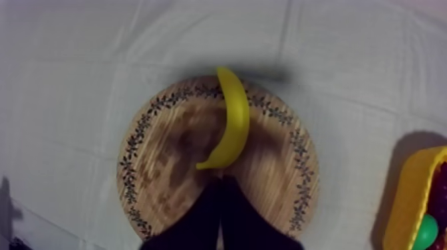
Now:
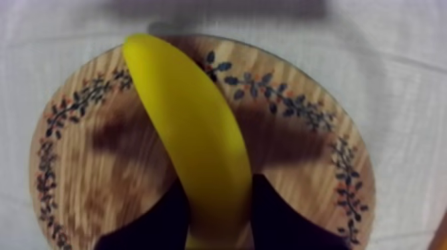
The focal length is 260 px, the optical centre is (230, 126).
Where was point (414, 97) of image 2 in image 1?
[342, 116]
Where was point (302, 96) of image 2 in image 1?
[277, 108]
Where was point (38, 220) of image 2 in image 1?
[118, 164]
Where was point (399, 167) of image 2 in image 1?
[335, 156]
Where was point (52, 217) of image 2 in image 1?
[129, 163]
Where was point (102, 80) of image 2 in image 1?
[188, 90]
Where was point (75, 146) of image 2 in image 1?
[163, 120]
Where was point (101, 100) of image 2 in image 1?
[185, 99]
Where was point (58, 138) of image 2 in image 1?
[154, 115]
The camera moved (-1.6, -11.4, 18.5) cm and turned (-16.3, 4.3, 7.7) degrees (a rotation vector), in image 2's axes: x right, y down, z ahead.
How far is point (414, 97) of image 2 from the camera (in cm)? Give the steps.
In image 1: (342, 116)
Lens distortion: too large to triangulate
Depth by eye ~ 16.9 cm
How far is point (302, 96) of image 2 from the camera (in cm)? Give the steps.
In image 1: (277, 108)
Lens distortion: small
Without the rotation = (277, 108) rotated by (16.3, -4.3, -7.7) degrees = (251, 25)
Shift in y = 25 - 96 = -71 px
Pixels from centre = 25 - 126 = -101 px
Depth = (focal length * move down - pixels from centre * move ahead) / shift = (260 * (-11.4) - (-101) * 18.5) / (-71) = (-2964 - (-1868.5)) / (-71) = -1095.5 / (-71) = 15.4 cm
